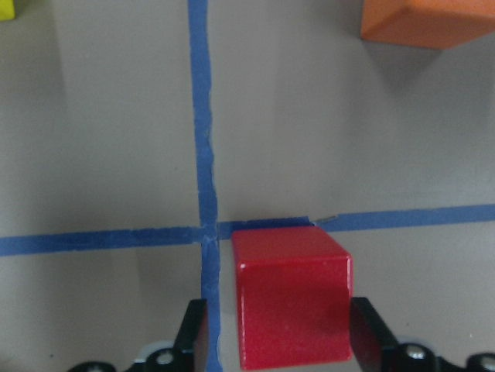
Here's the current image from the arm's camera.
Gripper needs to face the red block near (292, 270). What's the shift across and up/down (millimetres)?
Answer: right by 5 millimeters, then up by 24 millimeters
